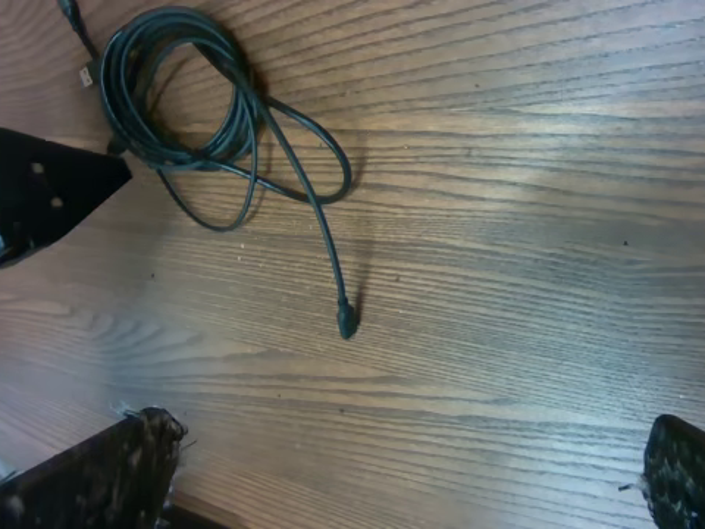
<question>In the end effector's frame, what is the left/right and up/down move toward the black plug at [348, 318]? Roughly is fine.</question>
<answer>Left by 5 cm, then down by 9 cm.</answer>
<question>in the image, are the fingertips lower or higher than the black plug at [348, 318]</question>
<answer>Lower.</answer>
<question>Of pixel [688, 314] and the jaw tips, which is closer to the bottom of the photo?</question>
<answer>The jaw tips.</answer>
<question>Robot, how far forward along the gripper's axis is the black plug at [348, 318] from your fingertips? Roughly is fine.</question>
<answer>Roughly 20 cm.</answer>
